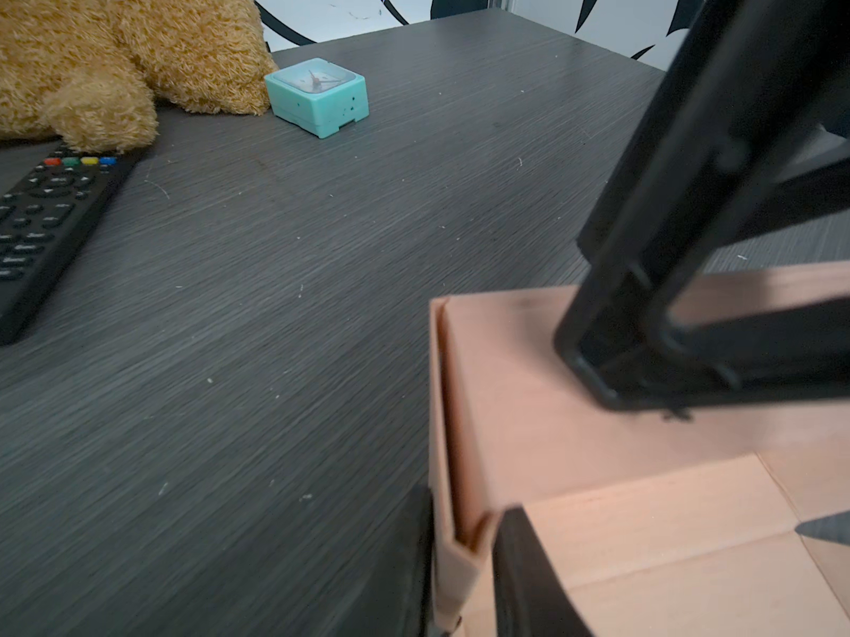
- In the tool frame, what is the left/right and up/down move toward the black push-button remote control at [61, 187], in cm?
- 22.8 cm left and 5.1 cm up.
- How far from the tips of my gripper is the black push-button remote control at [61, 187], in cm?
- 28.0 cm.
